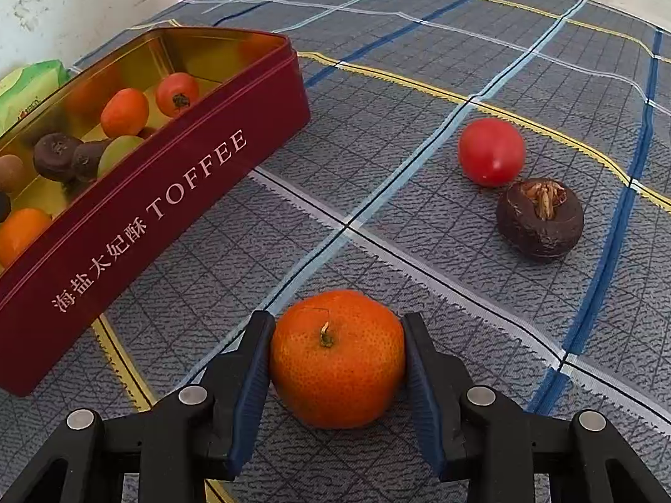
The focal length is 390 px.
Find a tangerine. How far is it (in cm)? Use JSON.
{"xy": [338, 346], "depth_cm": 9.7}
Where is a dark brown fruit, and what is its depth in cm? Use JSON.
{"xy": [539, 214], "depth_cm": 12.8}
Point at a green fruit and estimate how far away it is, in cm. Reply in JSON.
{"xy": [112, 152], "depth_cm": 17.9}
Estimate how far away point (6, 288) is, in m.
0.109
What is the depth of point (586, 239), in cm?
13.9
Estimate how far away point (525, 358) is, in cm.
11.4
